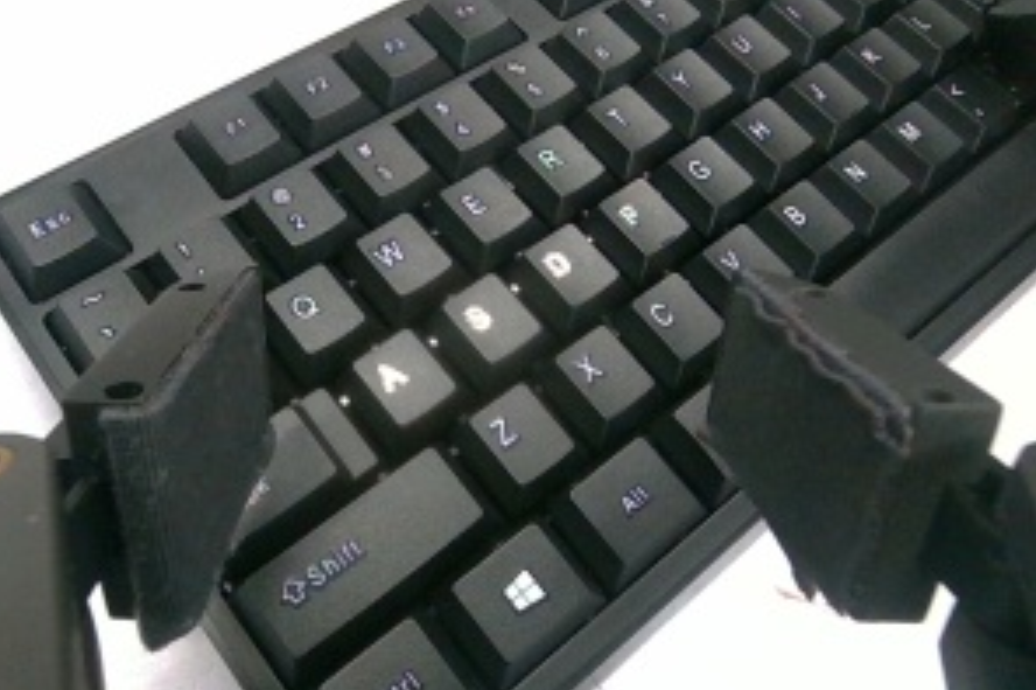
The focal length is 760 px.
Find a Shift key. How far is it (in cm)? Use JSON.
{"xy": [334, 586], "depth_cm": 11.2}
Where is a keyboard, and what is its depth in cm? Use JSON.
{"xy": [498, 176], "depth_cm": 14.4}
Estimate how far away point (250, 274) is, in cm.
10.0
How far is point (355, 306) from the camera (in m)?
0.130
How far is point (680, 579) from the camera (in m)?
0.122
